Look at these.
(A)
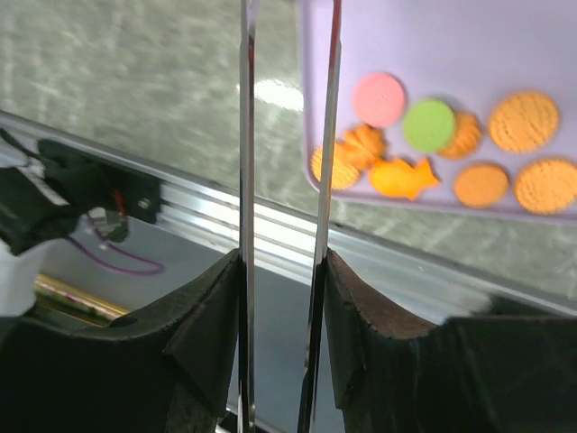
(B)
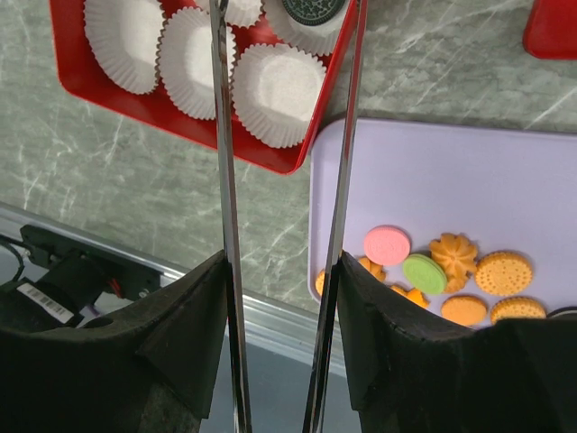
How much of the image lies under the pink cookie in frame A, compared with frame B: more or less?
More.
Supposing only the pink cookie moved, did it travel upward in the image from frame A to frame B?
No.
